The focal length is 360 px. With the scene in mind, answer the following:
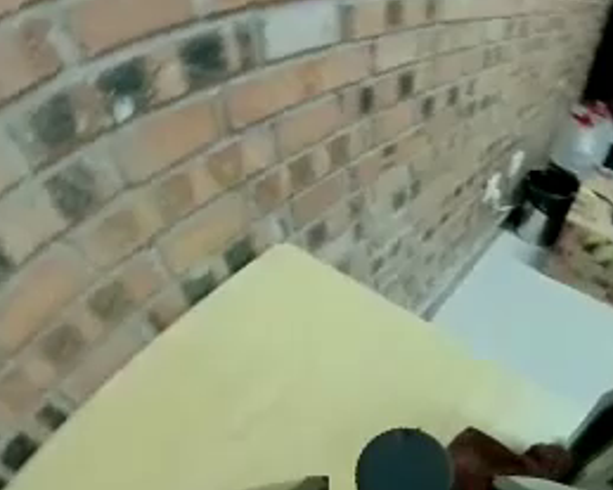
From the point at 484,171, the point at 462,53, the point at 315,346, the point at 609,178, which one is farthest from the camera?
the point at 609,178

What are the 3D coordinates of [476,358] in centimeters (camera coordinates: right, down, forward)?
(17.5, 11.7, 32.8)

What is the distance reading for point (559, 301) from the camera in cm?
117.9

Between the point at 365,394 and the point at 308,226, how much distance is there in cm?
30.8

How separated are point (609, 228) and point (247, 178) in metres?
1.325

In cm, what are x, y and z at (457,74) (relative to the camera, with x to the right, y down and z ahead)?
(29.5, -36.7, 68.1)

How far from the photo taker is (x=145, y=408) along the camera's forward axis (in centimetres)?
36.4

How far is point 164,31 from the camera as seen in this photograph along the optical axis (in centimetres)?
31.5

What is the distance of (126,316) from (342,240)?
1.244 feet

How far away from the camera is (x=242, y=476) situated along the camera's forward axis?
0.290 meters

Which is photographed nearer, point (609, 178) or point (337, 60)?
point (337, 60)

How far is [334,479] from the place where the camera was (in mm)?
272

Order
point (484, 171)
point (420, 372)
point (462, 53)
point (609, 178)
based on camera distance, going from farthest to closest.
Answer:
point (609, 178) > point (484, 171) > point (462, 53) > point (420, 372)

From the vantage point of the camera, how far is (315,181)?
54.2 cm

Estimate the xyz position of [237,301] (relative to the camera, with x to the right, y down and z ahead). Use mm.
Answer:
(-87, 70, 455)

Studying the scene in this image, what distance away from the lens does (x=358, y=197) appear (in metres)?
0.632

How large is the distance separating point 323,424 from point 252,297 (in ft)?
0.638

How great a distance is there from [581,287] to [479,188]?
670 mm

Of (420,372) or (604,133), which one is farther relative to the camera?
(604,133)

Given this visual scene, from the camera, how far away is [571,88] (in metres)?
1.432

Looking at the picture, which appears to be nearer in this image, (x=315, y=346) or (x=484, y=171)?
(x=315, y=346)

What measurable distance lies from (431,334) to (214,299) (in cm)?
27.6

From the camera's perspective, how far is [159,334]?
438 mm
